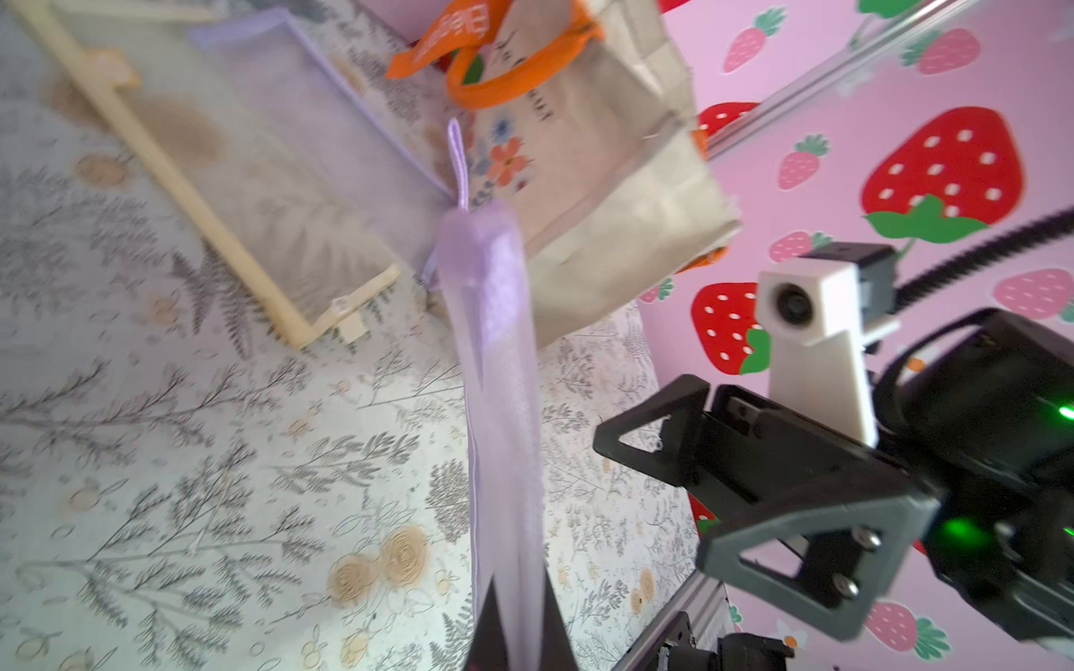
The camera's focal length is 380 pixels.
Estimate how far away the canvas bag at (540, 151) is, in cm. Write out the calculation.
True span: about 17.7 cm
Edge pixels: (470, 191), (652, 89)
Span in the image = sqrt((652 - 470)^2 + (191 - 89)^2) = 209 px
Distance from the camera = focal length * true span / span in the image = 380 * 17.7 / 209 = 32.2 cm
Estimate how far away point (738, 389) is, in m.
0.220
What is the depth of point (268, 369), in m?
0.247
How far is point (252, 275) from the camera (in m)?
0.255
